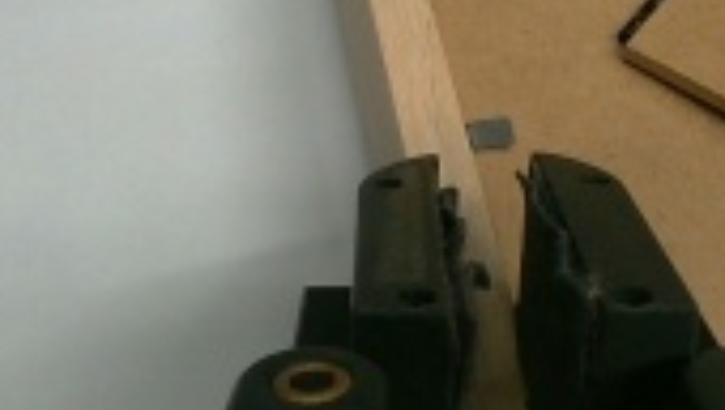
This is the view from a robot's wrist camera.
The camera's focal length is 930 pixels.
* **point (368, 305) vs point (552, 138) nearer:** Point (368, 305).
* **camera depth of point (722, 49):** 12.3 cm.
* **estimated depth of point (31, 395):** 13.0 cm.
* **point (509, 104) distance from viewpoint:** 12.1 cm.
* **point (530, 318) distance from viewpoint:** 9.0 cm.
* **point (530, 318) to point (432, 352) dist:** 1.8 cm.
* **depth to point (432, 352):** 7.5 cm.
